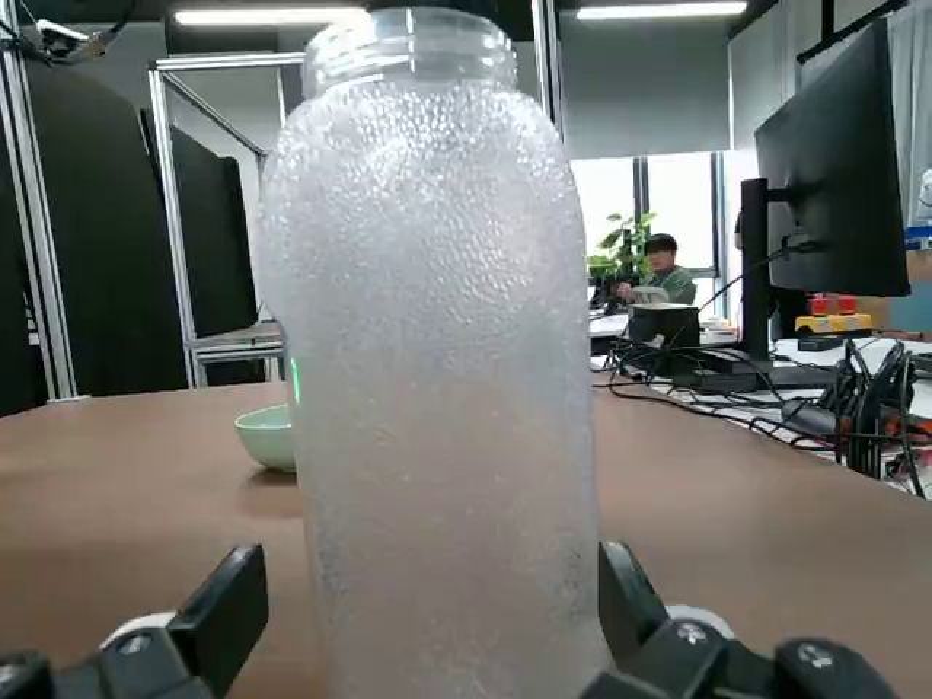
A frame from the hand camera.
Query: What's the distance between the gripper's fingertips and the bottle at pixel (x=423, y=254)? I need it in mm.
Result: 84
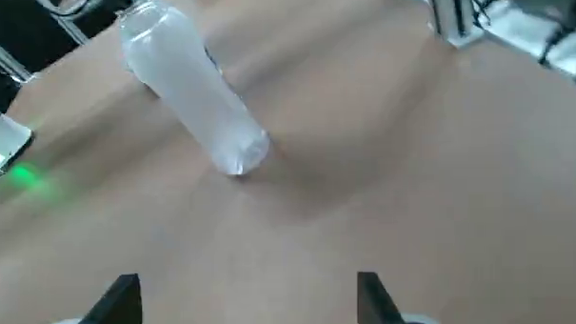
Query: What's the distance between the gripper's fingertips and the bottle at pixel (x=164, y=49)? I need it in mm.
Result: 298
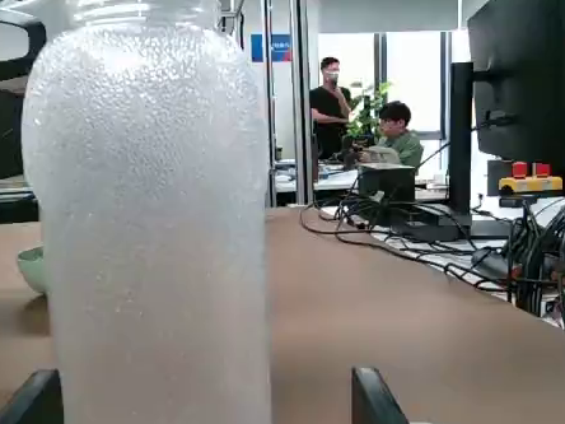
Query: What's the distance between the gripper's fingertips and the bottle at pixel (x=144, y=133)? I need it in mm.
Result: 78
